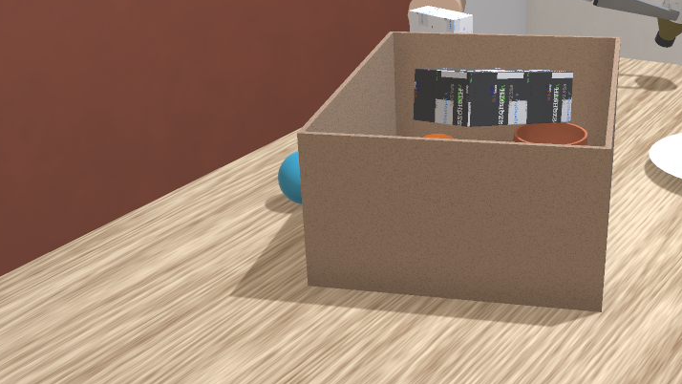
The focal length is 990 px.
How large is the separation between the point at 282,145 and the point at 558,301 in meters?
0.58

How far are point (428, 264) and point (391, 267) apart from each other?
0.04 m

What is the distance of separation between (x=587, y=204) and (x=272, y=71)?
74.9 centimetres

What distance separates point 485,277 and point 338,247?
0.498ft

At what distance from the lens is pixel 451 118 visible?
1.10 m

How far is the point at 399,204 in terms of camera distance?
973 mm

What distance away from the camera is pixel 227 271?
3.538 ft

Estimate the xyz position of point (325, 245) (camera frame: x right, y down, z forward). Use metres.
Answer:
(-0.016, 0.055, 1.015)

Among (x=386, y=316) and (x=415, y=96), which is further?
(x=415, y=96)

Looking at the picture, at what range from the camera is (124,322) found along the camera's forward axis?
38.99 inches

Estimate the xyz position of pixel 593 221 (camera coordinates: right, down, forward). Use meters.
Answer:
(0.237, 0.027, 0.924)

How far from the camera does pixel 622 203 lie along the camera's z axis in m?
1.19

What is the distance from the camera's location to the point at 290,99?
5.279ft

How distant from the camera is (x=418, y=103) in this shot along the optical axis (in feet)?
3.74

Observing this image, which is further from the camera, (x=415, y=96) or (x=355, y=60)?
(x=355, y=60)

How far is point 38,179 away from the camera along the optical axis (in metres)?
1.23

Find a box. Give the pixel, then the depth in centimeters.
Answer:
[492,96], 109.1 centimeters

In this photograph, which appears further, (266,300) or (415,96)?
(415,96)
